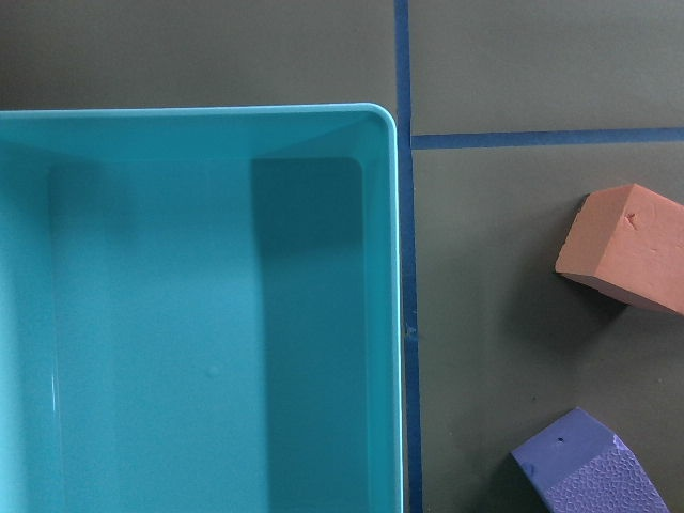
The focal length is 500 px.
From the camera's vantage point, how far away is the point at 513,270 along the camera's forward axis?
1.175 ft

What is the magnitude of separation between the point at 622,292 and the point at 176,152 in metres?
0.30

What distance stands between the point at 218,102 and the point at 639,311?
33.8 centimetres

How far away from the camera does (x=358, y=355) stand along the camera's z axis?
0.36 metres

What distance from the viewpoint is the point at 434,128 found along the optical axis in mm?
352

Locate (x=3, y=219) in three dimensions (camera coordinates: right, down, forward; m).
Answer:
(-0.213, -0.025, 0.311)

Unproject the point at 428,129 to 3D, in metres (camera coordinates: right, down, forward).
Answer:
(0.060, -0.092, 0.352)

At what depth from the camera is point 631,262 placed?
0.981ft

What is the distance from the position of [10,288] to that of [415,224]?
0.27m

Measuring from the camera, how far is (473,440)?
1.192 feet

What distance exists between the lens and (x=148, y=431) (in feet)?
1.17

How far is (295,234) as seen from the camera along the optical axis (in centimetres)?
35.2

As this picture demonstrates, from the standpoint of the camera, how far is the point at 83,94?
13.59 inches

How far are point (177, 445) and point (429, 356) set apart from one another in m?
0.19

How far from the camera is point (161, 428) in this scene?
1.169ft

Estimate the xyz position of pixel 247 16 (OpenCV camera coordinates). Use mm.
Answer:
(-66, -169, 345)

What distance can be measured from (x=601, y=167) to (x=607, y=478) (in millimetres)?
209

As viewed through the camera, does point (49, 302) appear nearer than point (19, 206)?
No

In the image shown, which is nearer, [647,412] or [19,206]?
[19,206]

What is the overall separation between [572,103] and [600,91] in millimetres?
22

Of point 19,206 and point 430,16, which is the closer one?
point 19,206
